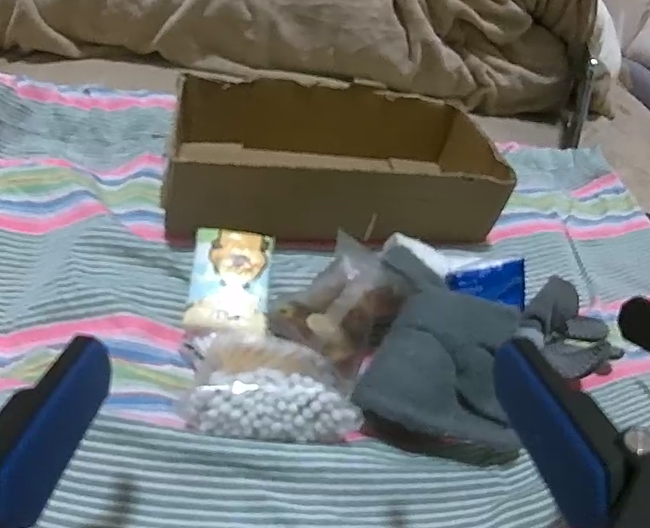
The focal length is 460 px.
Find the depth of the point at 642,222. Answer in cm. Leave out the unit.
46.5
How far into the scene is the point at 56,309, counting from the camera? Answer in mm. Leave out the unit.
244
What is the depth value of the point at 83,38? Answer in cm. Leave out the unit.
48.2
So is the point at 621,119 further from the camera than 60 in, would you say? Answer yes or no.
no
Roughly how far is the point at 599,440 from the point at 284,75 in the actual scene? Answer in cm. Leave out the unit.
56.8
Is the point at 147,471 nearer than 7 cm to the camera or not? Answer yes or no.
no
